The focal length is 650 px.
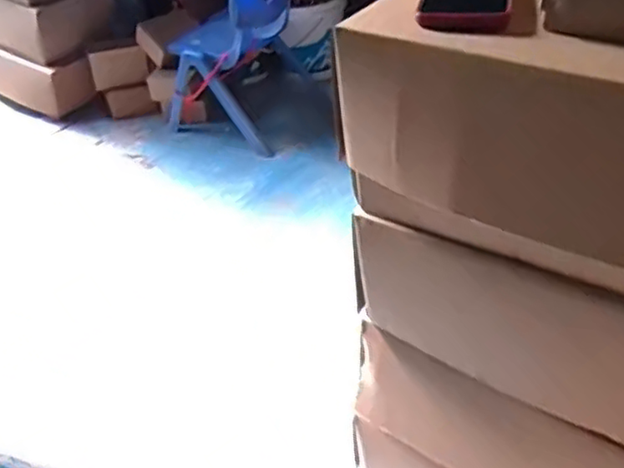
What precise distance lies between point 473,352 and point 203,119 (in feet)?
3.88

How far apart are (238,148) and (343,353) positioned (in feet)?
1.90

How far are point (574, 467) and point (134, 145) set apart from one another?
4.351 ft

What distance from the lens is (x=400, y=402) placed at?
0.80 m

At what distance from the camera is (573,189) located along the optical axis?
1.731 ft

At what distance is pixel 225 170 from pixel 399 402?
96.0 centimetres

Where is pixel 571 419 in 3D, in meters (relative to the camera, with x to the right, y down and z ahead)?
(0.253, 0.178, 0.648)

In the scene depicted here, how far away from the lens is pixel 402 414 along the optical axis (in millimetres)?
808

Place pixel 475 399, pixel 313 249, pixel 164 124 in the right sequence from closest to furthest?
pixel 475 399 < pixel 313 249 < pixel 164 124

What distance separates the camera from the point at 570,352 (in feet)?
2.02

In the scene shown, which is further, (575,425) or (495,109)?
(575,425)

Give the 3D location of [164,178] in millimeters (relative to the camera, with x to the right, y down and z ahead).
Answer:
(-375, -145, 1639)

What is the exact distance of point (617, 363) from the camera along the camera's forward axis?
586 millimetres

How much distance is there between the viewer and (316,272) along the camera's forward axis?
155.5 centimetres

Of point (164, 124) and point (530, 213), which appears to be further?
point (164, 124)

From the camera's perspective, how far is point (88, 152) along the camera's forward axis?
171.4 centimetres

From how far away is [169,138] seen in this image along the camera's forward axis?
169.4 cm

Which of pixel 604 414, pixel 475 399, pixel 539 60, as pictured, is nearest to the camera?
pixel 539 60

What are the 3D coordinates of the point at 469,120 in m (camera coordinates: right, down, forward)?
(0.124, -0.090, 0.505)

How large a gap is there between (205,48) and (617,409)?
1.28m

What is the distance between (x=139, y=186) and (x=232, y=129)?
28.7 centimetres

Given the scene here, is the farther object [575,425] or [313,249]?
[313,249]

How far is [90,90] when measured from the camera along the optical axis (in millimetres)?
1802
